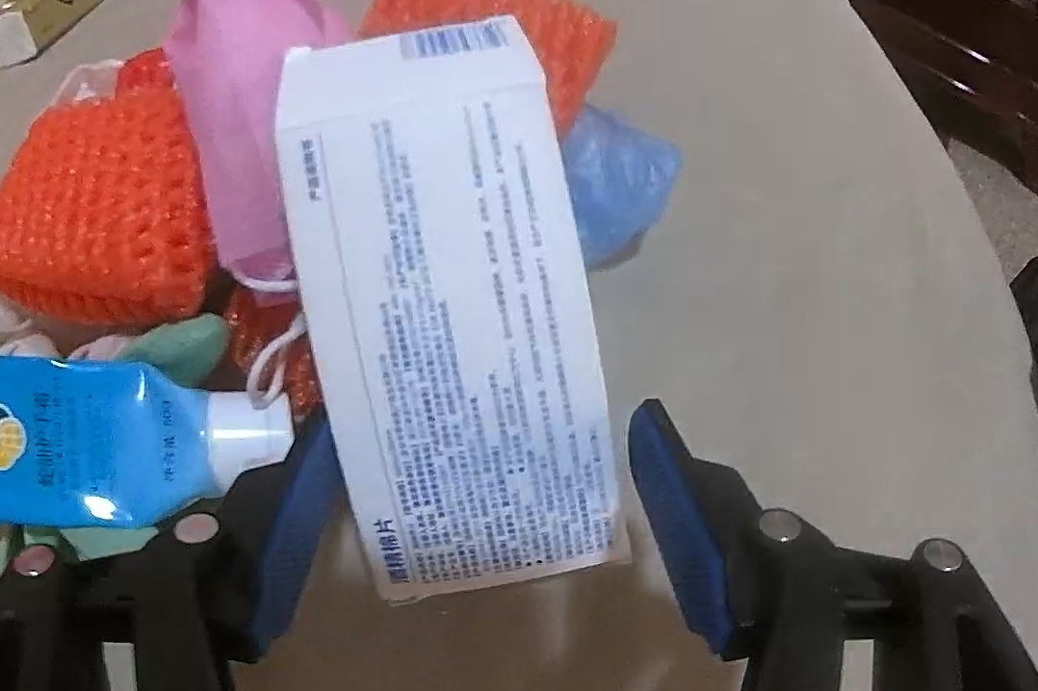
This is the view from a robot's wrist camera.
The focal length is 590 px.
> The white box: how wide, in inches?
~2.0 in
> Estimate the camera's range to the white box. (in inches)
~4.2 in
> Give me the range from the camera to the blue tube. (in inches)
~4.4 in
